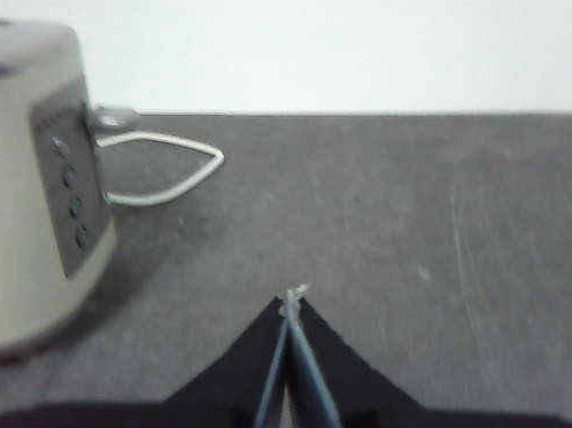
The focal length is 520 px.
Q: Is the toaster at (1, 187) positioned less than 5 inches from the arm's fingertips?
A: No.
